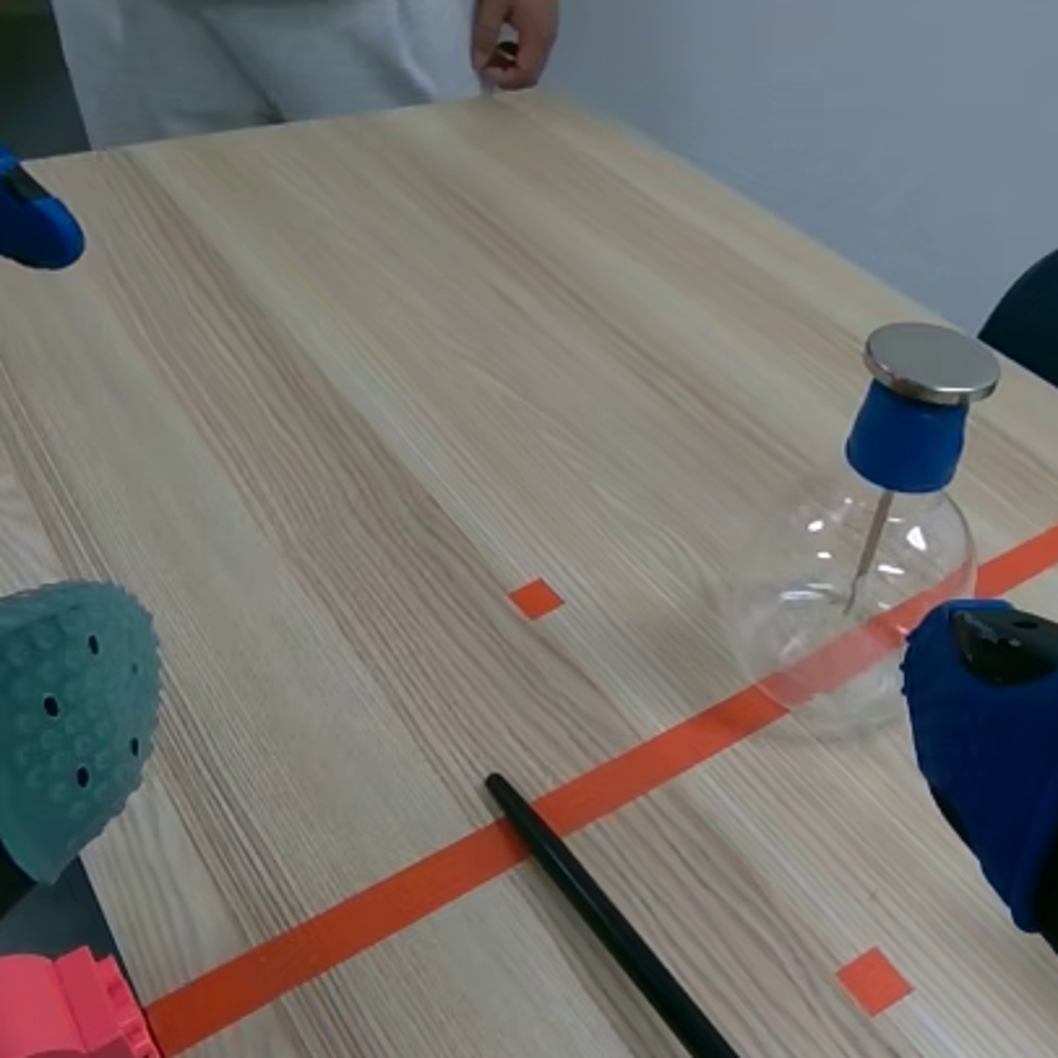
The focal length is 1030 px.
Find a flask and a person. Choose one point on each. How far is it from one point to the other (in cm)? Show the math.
Flask: pixel (866, 548), depth: about 38.0 cm
Person: pixel (272, 37), depth: about 87.5 cm
Difference in the image plane: about 61.5 cm
Depth difference = 87.5 - 38.0 = 49.5 cm
Distance = sqrt(difference in the image plane^2 + depth difference^2) = sqrt(61.5^2 + 49.5^2) = 78.9 cm
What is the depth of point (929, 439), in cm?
35.6
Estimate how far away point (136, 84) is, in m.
0.925
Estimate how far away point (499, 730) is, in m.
0.413
